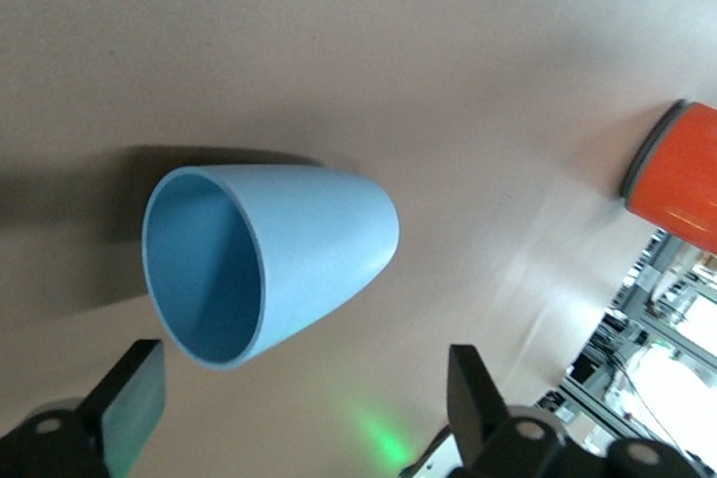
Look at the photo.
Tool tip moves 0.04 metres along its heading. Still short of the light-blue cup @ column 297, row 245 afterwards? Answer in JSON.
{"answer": false}

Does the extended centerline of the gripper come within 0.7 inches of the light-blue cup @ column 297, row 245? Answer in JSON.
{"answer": false}

